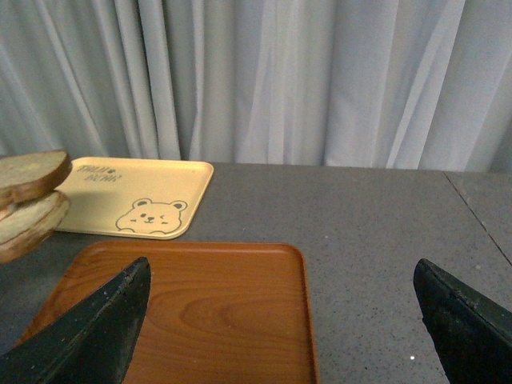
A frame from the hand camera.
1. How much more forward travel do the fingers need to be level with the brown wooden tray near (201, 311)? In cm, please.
~17.5 cm.
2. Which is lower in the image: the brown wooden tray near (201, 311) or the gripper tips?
The brown wooden tray near (201, 311).
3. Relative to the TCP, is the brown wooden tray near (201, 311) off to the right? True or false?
False.
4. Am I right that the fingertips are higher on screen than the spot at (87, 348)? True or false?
True.
